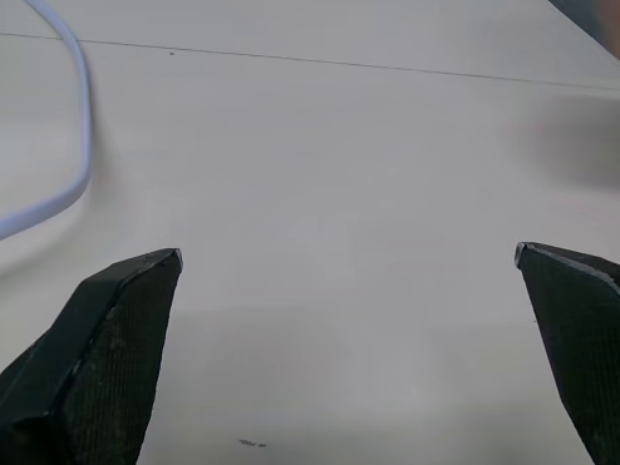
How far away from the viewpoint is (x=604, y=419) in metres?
0.074

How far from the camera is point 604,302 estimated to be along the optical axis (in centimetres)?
7.5

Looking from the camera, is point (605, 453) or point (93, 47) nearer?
point (605, 453)

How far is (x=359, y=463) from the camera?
0.115m

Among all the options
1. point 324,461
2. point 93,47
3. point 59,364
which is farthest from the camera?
point 93,47

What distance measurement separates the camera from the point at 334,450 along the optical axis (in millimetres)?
116

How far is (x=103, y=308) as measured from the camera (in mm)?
69

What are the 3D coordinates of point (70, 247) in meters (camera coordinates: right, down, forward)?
(-0.070, 0.004, 0.144)

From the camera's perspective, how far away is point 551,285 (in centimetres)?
9.0

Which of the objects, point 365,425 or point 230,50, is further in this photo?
point 230,50

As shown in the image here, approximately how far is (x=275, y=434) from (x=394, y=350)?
0.131 ft

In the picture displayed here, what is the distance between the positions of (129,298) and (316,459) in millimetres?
63

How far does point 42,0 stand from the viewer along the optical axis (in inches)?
9.95

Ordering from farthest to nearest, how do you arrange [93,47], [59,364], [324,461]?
[93,47], [324,461], [59,364]

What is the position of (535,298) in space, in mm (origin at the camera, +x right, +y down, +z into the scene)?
(43, 13, 96)

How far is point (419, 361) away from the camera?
0.131 m

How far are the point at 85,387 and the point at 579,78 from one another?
33.2cm

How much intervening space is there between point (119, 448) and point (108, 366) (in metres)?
0.013

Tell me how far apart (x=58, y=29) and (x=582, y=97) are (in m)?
0.286

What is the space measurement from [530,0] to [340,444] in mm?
418

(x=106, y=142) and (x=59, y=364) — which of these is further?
(x=106, y=142)

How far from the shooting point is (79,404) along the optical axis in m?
0.061

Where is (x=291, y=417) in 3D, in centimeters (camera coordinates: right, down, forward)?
(-0.4, 4.3, 11.6)
